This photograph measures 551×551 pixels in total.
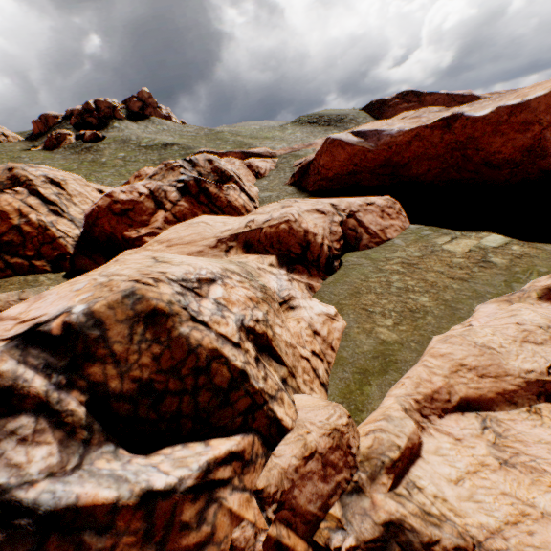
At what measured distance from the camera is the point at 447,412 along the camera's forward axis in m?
9.57

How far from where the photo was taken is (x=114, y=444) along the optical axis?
21.1 ft

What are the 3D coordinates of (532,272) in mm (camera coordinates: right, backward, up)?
(15008, -18483, 163)

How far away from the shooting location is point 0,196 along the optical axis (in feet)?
76.4

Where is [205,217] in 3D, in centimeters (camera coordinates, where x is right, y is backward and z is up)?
(-556, -2409, 452)

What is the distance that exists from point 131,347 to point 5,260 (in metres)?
21.8

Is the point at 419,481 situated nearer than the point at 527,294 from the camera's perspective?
Yes

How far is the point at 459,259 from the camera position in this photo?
2039 centimetres

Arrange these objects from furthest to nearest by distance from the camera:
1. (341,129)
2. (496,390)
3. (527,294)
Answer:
(341,129), (527,294), (496,390)

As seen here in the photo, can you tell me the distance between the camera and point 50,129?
68391mm

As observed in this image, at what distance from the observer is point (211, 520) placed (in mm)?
5871

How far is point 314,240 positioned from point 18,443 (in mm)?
16356

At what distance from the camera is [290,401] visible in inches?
345

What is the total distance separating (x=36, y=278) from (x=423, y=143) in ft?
112

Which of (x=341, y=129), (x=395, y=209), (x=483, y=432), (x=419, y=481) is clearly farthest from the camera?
(x=341, y=129)

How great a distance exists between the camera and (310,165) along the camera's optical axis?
35.8 meters

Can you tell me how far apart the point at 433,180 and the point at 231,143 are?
40259 mm

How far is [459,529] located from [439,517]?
409 millimetres

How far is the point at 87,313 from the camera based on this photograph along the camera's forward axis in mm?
7130

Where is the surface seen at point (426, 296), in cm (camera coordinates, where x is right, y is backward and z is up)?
(830, -1718, -116)

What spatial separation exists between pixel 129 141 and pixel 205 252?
54.8 meters

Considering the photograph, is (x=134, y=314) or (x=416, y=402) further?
(x=416, y=402)

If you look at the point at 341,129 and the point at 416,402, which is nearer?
the point at 416,402
